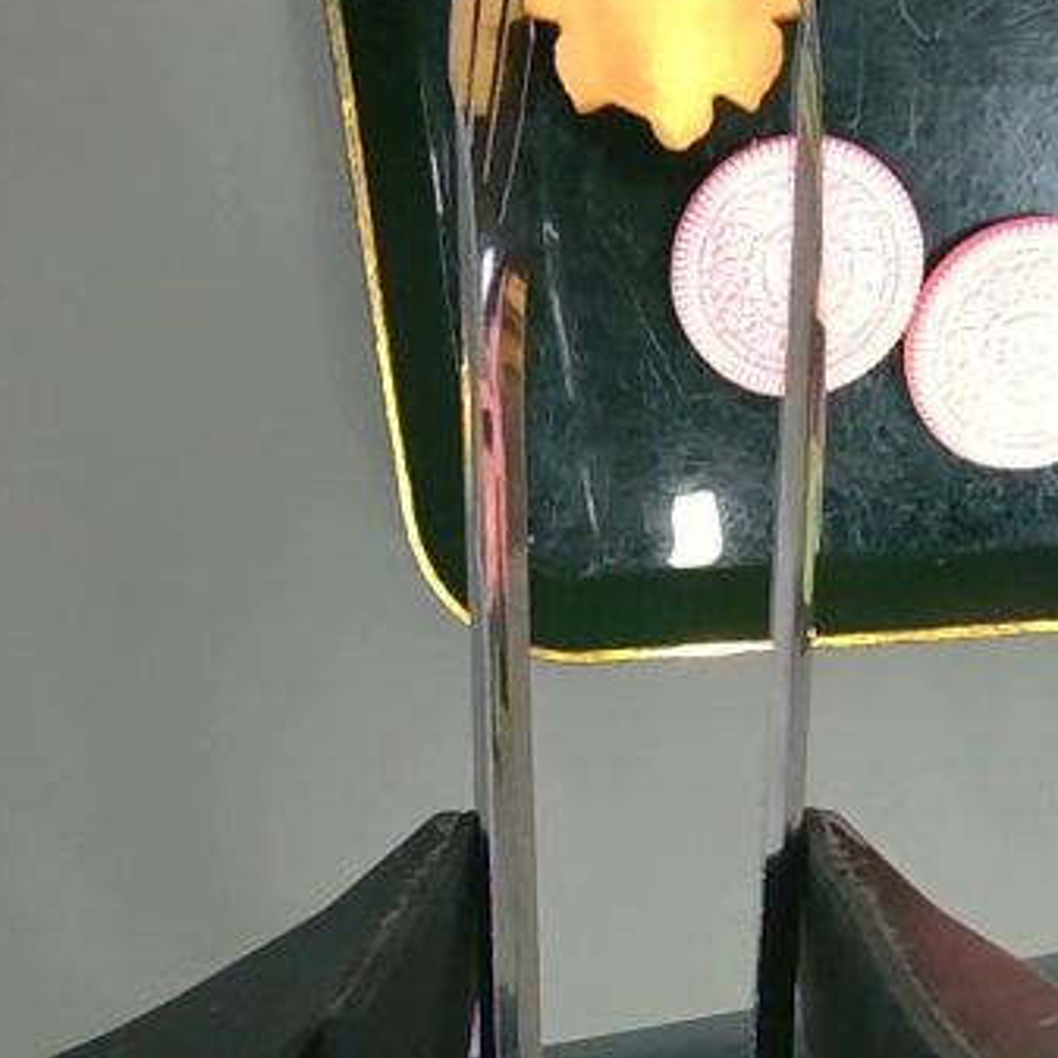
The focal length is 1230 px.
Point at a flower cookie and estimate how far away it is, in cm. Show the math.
Pixel: (660, 23)
Opposite edges: (557, 39), (783, 39)
Span in pixels = 783 - 557 = 226 px
Actual span ~ 3.7 cm
Distance = focal length * actual span / span in pixels = 1230 * 3.7 / 226 = 20.1 cm
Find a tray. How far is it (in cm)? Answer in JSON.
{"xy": [1021, 541], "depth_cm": 24.6}
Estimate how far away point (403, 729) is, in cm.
26.8
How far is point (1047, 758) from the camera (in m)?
0.271
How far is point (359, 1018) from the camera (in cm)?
8.5
